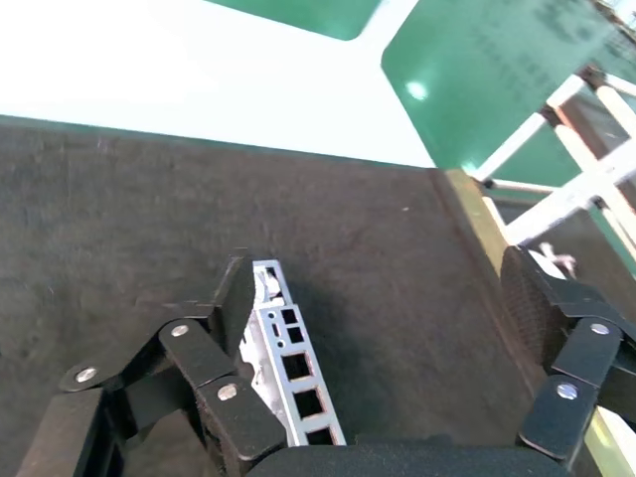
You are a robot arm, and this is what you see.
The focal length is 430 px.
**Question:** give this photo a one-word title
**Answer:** gripper

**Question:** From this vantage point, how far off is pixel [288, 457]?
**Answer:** 2.8 in

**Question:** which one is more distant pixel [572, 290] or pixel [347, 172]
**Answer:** Pixel [347, 172]

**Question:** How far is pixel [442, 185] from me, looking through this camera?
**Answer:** 18.4 in

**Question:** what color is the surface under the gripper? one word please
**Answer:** black

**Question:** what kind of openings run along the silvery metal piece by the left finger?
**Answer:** it has a row of squarish cutouts along its face.

